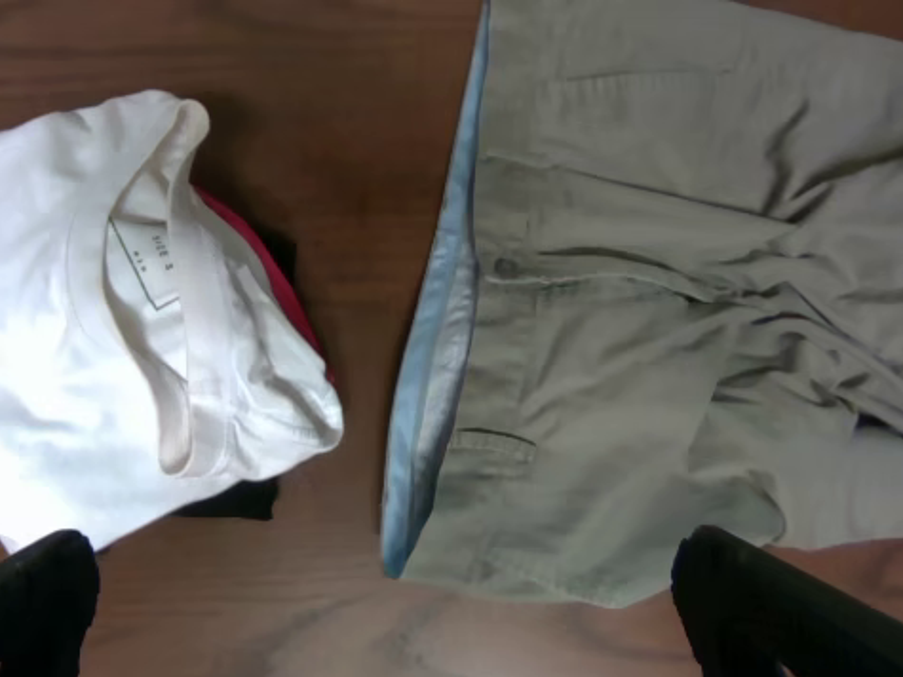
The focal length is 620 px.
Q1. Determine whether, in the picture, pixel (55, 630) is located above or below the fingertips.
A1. below

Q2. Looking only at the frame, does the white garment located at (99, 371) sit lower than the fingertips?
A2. no

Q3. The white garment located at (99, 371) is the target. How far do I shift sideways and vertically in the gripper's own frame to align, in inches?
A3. left 5.1 in, down 2.4 in

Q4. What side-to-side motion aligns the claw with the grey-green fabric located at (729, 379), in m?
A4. right 0.226 m

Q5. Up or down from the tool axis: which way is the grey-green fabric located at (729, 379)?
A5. down

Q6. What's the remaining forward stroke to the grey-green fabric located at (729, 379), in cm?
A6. 28.5 cm

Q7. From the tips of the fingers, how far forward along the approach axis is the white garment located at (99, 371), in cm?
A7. 17.1 cm

